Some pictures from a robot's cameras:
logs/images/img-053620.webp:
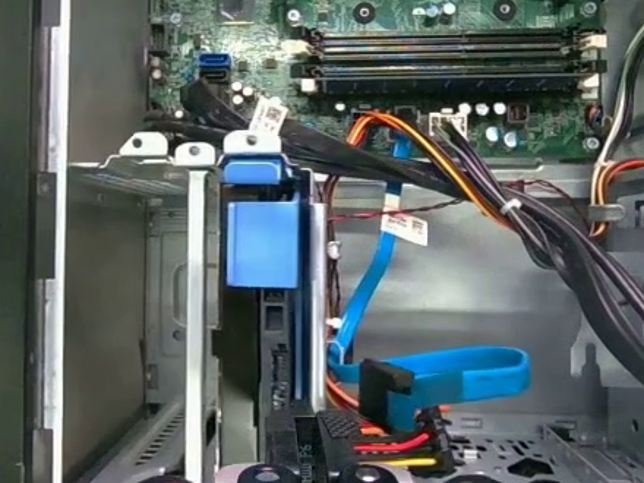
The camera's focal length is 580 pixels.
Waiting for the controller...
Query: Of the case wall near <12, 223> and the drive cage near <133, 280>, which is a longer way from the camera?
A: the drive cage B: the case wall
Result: A
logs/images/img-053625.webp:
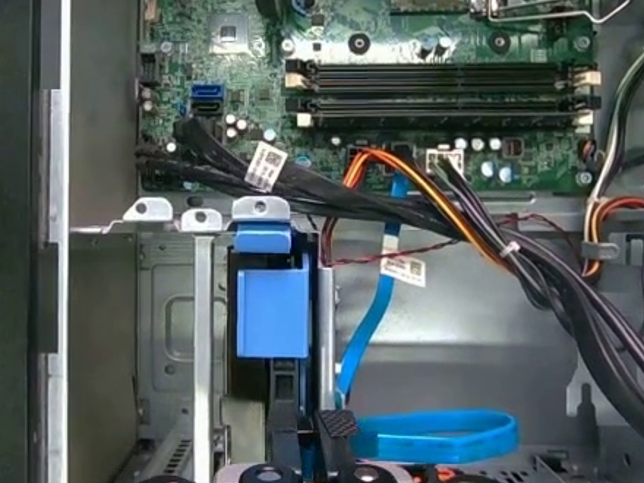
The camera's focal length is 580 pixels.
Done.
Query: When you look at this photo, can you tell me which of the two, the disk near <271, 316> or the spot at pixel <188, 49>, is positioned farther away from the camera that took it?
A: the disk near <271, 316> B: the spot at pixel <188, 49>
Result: B
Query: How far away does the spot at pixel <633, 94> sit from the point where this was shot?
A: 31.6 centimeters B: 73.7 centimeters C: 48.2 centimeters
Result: A
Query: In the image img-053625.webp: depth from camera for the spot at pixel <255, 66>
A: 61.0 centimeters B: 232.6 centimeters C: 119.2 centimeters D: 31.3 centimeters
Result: D
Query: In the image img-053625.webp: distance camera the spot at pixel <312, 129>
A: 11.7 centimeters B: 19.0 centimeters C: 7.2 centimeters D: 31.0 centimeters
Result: D
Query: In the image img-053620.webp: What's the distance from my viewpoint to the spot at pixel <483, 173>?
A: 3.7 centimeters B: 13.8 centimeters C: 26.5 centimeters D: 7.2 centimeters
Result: C
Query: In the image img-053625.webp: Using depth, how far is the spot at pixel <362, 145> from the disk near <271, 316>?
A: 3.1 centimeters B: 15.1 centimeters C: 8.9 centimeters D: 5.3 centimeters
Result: B
